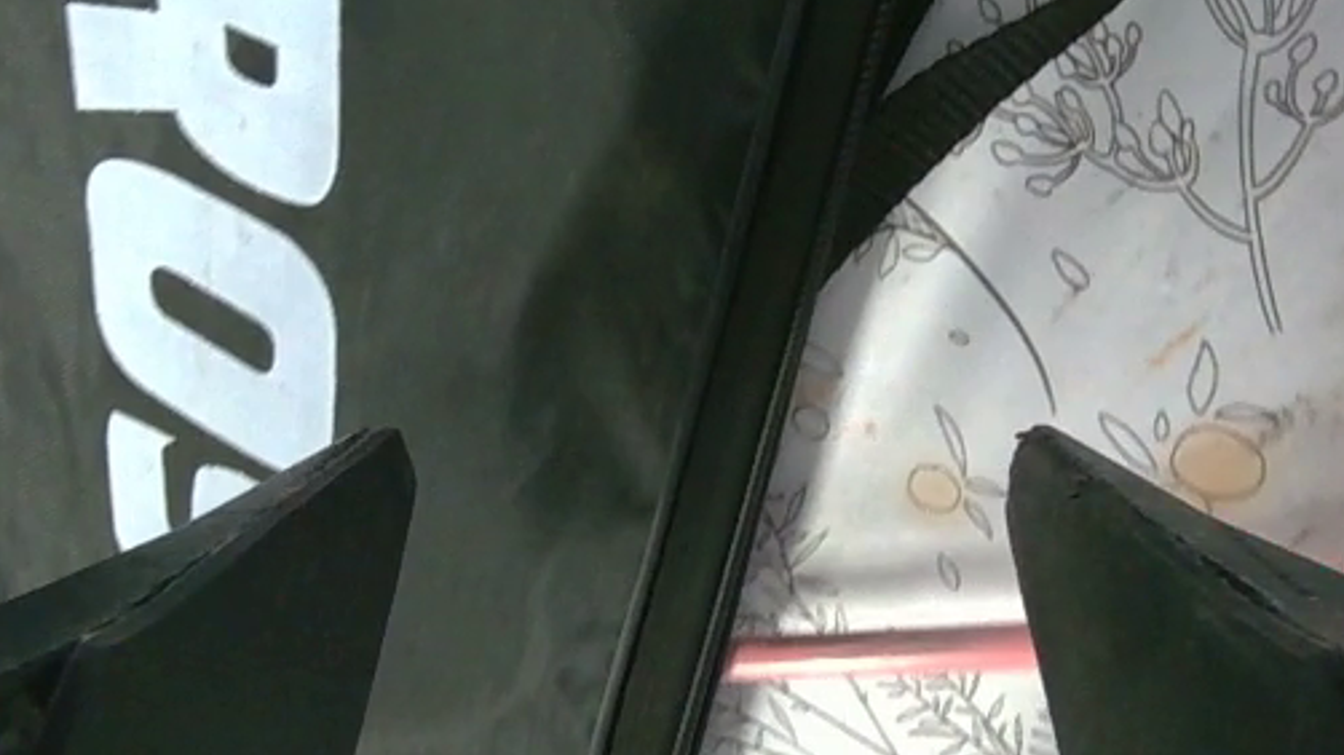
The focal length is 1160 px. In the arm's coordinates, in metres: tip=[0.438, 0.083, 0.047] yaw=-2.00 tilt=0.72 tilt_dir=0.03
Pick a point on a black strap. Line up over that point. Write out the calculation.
Black strap: pixel (946, 100)
Spot straight below the gripper: (755, 403)
Error right in the image ≈ 0.023 m
Error up in the image ≈ 0.043 m
Image right, in the arm's axes = (cos(yaw), sin(yaw)) = (cos(-2.00), sin(-2.00)) = (-0.416, -0.909)
Image up, in the arm's axes = (-sin(yaw), cos(yaw)) = (0.909, -0.416)
Move = error right × image right + error up × image up = 0.023 × (-0.416, -0.909) + 0.043 × (0.909, -0.416) = (0.030, -0.039) m
Goal = tip + move = (0.438, 0.083) + (0.030, -0.039) = (0.468, 0.044) m
Length of the move = √(0.030² + (-0.039)²) = 0.049 m
Already lined up (within 0.02 m)? 0.049 ≥ 0.02, so no
